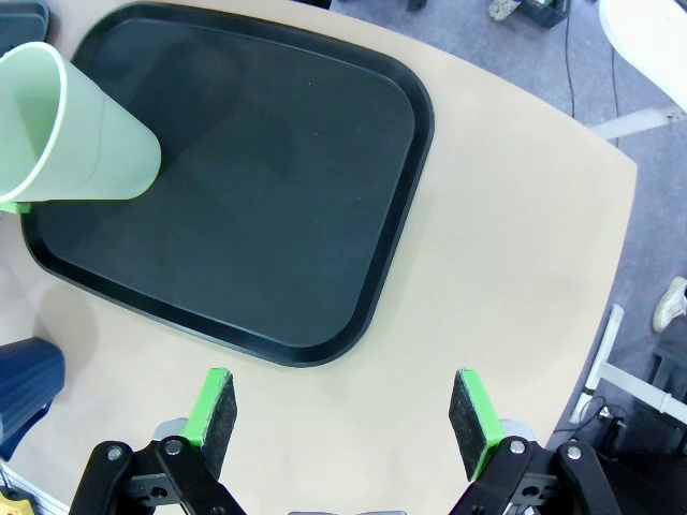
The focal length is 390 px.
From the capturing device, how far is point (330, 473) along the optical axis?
0.34 meters

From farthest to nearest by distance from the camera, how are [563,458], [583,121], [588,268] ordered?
[583,121] > [588,268] > [563,458]

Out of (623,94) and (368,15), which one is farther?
(623,94)

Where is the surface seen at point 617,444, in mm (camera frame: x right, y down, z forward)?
(1300, 838, 1376)

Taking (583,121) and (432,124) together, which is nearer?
(432,124)

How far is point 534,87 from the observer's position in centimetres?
120.6

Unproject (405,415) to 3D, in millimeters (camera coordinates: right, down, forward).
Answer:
(56, 135, 336)

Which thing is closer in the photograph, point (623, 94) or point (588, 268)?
point (588, 268)

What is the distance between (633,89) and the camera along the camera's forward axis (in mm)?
1253

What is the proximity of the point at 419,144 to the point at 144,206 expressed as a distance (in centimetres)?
23.8

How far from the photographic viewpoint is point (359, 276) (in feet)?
1.04

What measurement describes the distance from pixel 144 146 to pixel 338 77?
0.17 metres

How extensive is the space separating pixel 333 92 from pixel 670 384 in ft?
6.53

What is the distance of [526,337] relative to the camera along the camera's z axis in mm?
339

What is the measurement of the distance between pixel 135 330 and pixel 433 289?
0.27m

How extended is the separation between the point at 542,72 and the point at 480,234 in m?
1.30

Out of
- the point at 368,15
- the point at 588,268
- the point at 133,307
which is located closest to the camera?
the point at 133,307

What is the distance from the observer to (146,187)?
29.3 cm

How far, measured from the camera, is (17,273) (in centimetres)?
29.6

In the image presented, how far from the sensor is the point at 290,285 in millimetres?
314

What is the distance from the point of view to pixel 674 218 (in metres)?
1.33

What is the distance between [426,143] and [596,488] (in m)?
0.27

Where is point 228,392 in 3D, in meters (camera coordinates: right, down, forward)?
(-0.043, 0.046, 0.135)
